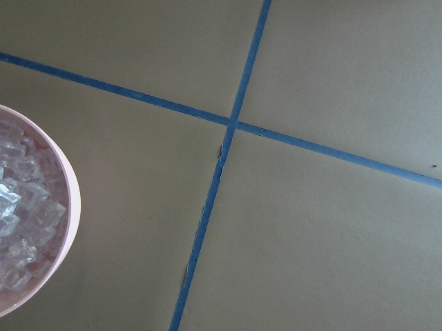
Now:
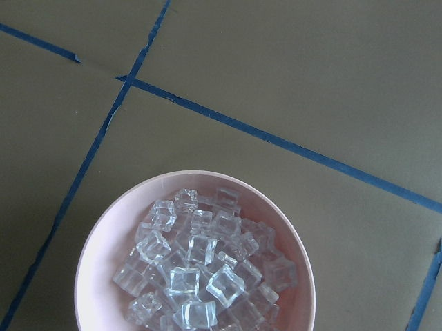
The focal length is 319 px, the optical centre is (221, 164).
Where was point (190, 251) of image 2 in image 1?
out of view
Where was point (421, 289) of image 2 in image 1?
[209, 190]
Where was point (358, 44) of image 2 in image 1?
out of view
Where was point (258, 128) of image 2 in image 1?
[56, 67]
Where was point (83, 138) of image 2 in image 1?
out of view
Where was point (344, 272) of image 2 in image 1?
[145, 186]
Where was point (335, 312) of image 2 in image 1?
[139, 221]
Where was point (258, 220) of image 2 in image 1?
[41, 144]
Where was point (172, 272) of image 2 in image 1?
out of view
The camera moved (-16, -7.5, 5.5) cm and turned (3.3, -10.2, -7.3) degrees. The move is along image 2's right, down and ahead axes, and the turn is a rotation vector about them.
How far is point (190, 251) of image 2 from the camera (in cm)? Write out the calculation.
Match in image 1: out of view, so can't triangulate
Estimated depth ≈ 30.3 cm
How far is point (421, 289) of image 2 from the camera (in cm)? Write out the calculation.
Match in image 1: (209, 190)
Lens distortion: small
Without the rotation = (209, 190) rotated by (-3.3, 10.2, 7.3) degrees = (262, 211)
Shift in x = 262 − 421 = -159 px
Pixels from centre = 262 − 221 = 41 px
Depth = (focal length × move right − pixels from centre × move ahead) / shift = (319 × (-16) − 41 × 5.5) / (-159) = (-5104 − 225.5) / (-159) = -5329.5 / (-159) = 33.5 cm
